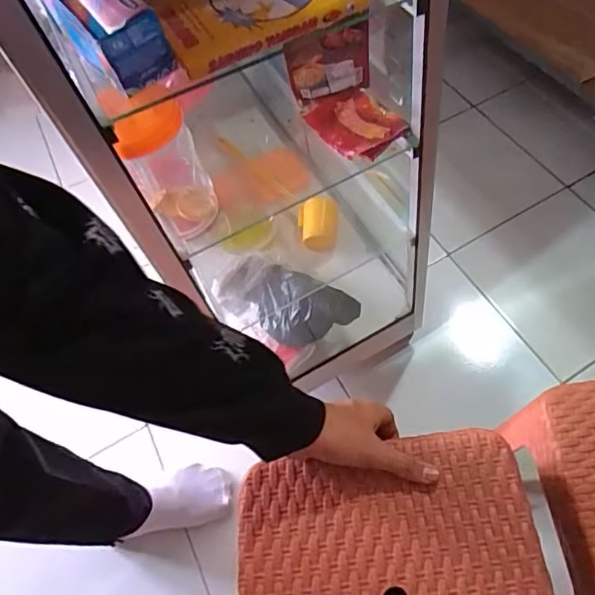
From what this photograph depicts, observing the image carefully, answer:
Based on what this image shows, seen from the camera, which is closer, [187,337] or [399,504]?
[187,337]

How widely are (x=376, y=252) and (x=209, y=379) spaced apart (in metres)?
0.750

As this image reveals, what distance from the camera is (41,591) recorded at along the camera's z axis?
1075 millimetres

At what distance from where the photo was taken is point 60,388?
410 mm

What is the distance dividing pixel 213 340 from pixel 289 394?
0.308ft

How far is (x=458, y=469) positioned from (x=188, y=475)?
72.1cm

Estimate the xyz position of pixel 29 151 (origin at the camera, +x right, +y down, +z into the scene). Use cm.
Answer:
(-22.2, -12.5, 46.1)

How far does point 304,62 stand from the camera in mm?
689

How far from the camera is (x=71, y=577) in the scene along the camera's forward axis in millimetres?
1084

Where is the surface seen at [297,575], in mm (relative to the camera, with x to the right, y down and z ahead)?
(4, 249, 512)

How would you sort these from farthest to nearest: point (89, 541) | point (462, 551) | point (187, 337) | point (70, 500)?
point (89, 541) → point (70, 500) → point (462, 551) → point (187, 337)

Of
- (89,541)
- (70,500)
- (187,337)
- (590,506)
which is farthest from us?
(89,541)

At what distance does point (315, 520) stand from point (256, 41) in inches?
17.79

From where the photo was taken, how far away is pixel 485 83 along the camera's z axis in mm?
1567

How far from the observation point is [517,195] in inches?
59.21

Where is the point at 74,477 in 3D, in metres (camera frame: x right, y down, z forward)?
(-0.340, 0.274, 0.899)

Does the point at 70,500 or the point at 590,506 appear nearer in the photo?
the point at 590,506

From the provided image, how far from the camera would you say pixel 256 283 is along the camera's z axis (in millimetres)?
1088

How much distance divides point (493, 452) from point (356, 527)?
152mm

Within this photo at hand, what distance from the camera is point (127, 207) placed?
1.770 feet

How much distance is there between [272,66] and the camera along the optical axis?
1.079m

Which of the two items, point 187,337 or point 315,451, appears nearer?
point 187,337

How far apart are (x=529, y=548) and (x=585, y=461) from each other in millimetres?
177
